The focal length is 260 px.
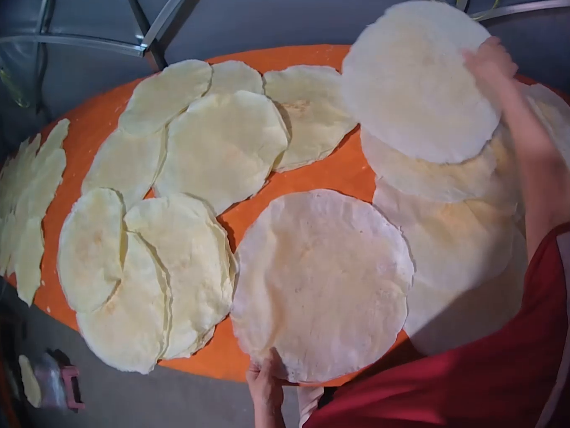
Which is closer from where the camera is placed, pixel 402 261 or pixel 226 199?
pixel 402 261

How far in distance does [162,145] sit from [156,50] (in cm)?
54.5

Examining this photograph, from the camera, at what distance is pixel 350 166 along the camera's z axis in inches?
21.84

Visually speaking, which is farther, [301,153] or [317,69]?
[317,69]

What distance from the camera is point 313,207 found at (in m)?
0.529

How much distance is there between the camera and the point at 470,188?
48.2 cm

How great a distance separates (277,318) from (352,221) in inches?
9.38

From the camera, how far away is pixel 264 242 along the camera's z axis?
0.514 metres

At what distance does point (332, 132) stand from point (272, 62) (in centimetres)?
37.6

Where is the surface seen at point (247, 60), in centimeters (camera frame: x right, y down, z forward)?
(-14.8, -52.7, 77.2)

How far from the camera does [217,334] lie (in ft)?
1.506

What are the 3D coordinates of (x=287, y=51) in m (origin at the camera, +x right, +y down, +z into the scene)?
(-0.011, -0.570, 0.775)

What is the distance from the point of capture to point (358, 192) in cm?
52.3

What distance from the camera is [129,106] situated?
74.6cm

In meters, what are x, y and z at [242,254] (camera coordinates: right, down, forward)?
(-0.088, 0.082, 0.519)

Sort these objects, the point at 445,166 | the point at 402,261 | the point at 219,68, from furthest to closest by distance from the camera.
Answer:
the point at 219,68 → the point at 445,166 → the point at 402,261

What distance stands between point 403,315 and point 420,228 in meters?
0.181

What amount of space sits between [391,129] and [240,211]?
1.171ft

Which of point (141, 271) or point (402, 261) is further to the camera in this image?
point (141, 271)

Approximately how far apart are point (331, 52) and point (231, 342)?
0.878m

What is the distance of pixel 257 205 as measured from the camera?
1.840 ft

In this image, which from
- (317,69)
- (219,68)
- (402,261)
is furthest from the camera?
(219,68)

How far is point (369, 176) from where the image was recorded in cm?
53.3
